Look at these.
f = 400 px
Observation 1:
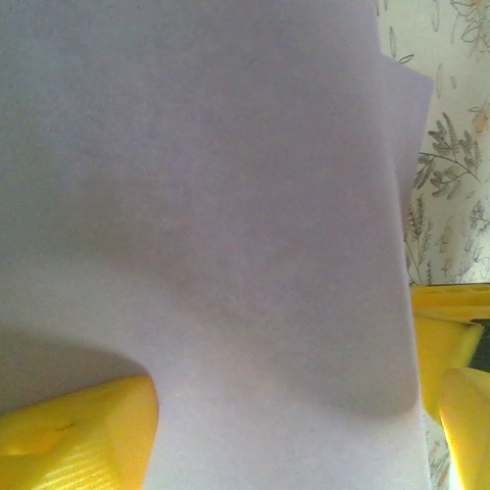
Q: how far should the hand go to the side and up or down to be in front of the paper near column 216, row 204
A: left: 0.7 in and up: 1.6 in
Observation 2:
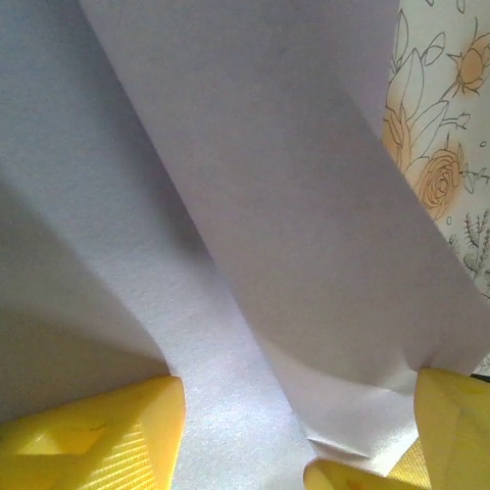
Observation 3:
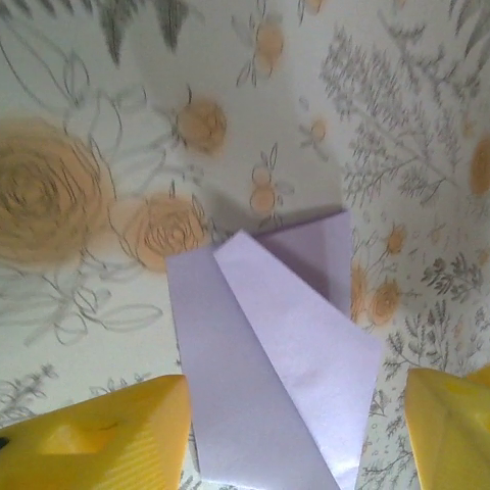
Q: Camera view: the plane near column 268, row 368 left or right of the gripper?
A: left
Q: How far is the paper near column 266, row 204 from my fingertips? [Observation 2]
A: 1.8 in
